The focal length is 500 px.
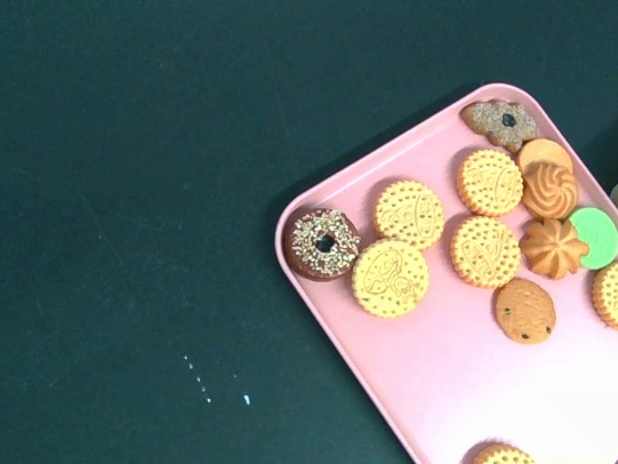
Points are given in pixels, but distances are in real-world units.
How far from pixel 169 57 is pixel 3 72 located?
0.307 feet

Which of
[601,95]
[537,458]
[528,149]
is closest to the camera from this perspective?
[537,458]

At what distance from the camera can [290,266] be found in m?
0.299

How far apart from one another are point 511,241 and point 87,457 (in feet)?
0.889

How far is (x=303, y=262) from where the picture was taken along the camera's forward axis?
11.35 inches

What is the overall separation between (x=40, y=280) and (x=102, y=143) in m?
0.085

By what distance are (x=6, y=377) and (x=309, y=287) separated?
0.533 feet

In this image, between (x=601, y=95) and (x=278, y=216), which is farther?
(x=601, y=95)

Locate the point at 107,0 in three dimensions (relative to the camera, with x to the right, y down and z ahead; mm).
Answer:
(-128, -149, 334)

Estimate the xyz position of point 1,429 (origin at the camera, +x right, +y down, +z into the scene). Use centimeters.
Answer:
(-15.3, 9.9, 27.1)

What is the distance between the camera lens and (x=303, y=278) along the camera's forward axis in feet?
0.985

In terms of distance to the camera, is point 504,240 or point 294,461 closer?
point 294,461

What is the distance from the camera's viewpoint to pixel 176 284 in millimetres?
296

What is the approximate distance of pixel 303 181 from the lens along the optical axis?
12.58 inches

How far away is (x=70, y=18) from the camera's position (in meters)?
0.328

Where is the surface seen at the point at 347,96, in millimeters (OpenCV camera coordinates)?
(27, -92, 337)

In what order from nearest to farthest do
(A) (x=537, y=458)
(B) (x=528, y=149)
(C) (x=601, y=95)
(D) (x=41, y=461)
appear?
(D) (x=41, y=461) < (A) (x=537, y=458) < (B) (x=528, y=149) < (C) (x=601, y=95)

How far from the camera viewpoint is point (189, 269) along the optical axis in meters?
0.299

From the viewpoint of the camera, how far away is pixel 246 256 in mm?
304

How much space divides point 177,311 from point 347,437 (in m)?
0.121

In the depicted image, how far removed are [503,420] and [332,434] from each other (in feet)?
0.347

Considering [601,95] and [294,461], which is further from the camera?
[601,95]

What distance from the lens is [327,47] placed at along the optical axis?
345mm
